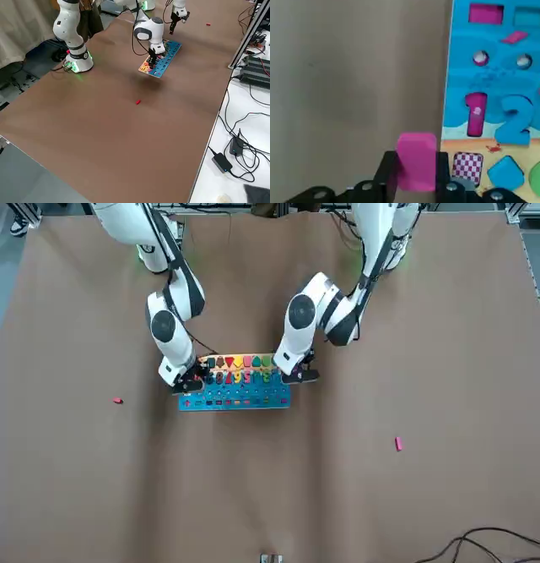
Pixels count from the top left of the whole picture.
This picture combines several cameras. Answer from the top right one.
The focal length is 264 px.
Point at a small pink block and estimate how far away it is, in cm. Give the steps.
Location: (415, 161)
Edges: (416, 132), (416, 191)
Size in pixels = 191 − 132 = 59 px
True size ≈ 3.5 cm
Distance from the camera = focal length × true size ÷ size in pixels = 264 × 3.5 ÷ 59 = 15.7 cm
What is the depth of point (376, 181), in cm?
11.5
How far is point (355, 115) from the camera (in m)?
0.219
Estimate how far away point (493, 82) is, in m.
0.201
